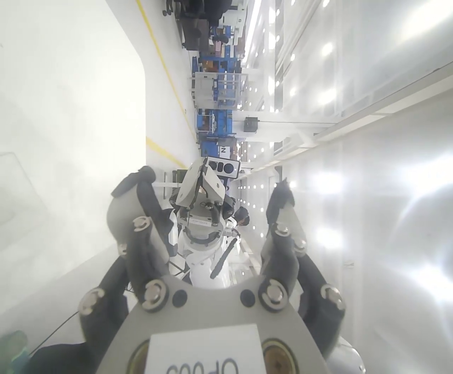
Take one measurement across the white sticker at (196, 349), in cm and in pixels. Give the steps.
Actual size ≈ 3.4 cm
Opposite edges: (148, 349), (261, 349)
Size in pixels = 261 - 148 = 113 px
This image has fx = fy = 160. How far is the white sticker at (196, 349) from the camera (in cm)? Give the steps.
Distance from the camera = focal length · actual size / size in pixels = 160 · 3.4 / 113 = 4.8 cm
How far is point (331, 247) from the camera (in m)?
4.474
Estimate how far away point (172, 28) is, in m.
2.892
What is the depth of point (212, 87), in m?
4.836
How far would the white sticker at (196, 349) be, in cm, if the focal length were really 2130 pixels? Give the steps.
Distance from the camera = focal length · actual size / size in pixels = 2130 · 3.4 / 113 = 64.1 cm
